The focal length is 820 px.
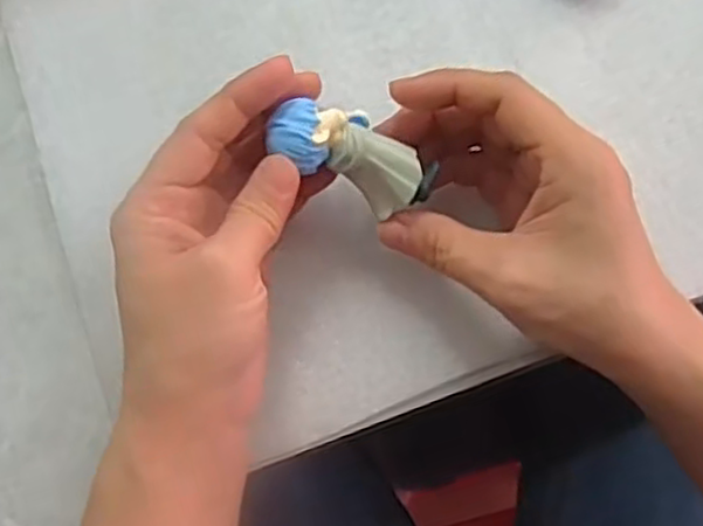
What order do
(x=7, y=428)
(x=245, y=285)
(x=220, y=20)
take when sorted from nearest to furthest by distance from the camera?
(x=245, y=285) → (x=7, y=428) → (x=220, y=20)

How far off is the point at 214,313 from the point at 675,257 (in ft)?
0.630

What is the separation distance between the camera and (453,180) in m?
0.336

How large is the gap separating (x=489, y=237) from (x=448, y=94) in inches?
2.06

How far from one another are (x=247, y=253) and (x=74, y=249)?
0.311 ft

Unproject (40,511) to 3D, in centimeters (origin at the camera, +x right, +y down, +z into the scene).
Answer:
(-11.9, 9.4, 31.5)

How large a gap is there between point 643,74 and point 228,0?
0.182m

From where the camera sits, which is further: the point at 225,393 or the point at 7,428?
the point at 7,428

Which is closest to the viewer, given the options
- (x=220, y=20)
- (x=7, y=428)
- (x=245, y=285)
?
(x=245, y=285)

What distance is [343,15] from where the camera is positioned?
13.91 inches

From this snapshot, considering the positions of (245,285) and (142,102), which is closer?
(245,285)

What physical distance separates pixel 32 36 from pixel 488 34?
0.197 m

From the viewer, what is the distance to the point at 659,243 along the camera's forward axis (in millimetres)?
340

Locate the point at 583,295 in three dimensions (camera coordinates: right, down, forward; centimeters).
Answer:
(7.7, 1.0, 27.5)

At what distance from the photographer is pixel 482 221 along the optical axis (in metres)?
0.340

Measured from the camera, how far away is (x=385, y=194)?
0.983 feet

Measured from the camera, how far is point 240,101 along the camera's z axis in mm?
280

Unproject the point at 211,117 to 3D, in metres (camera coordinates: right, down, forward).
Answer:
(-0.048, -0.050, 0.279)

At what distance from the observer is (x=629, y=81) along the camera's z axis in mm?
350

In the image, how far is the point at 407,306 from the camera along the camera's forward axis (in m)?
0.324

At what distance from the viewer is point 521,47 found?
1.159 ft

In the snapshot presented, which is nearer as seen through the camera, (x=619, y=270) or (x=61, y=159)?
(x=619, y=270)

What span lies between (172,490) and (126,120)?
155 millimetres
